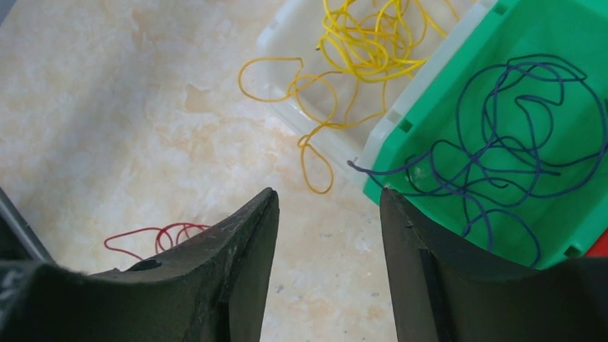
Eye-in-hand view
Left or right: which lateral move takes the gripper away from the white bin at (291, 23)?
A. right
B. left
=> A
As the image shows it, is the white bin at (291, 23) left or right of the green bin at (571, 15)?
A. left
B. right
=> A
Does pushing the gripper 3 inches ahead make its fingertips undershoot the white bin at (291, 23)?
A. Yes
B. No
=> A
